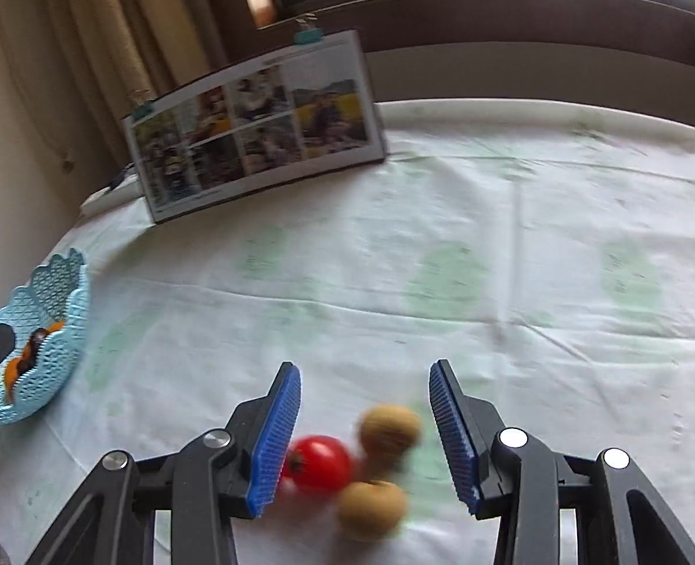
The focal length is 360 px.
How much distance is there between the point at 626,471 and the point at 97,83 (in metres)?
1.07

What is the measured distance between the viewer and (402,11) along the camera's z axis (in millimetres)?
522

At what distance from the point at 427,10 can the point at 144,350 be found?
681 mm

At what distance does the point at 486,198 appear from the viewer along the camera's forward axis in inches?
10.21

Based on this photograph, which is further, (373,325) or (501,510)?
(373,325)

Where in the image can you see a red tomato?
[320,464]

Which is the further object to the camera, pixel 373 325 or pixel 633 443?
pixel 373 325

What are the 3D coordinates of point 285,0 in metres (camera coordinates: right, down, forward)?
(-0.161, -0.678, 0.654)

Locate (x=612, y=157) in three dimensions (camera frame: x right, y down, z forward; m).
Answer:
(0.251, -0.119, 0.256)

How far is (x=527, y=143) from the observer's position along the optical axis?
302mm

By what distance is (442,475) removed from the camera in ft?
0.44

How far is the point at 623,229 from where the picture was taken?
19.8 centimetres

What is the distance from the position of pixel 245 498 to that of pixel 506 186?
0.28 metres

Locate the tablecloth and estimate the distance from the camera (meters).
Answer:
(543, 274), 0.194 meters

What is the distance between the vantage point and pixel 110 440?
187mm

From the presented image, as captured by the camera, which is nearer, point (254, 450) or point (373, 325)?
point (254, 450)

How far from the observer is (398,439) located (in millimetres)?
138

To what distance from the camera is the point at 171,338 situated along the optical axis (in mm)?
241
